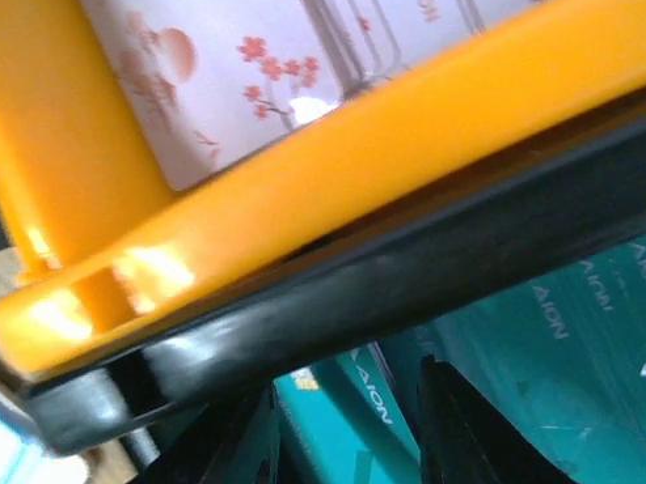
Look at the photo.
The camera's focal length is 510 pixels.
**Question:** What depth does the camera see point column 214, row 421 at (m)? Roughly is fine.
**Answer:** approx. 0.07 meters

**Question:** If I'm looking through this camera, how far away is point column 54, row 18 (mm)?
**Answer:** approx. 116 millimeters

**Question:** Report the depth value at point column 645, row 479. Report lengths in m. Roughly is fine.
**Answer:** approx. 0.11 meters

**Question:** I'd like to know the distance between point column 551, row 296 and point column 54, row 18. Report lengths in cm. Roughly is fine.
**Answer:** approx. 13 centimeters

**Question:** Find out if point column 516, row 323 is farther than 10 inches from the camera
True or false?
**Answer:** false

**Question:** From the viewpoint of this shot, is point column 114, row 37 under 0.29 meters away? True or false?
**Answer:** true

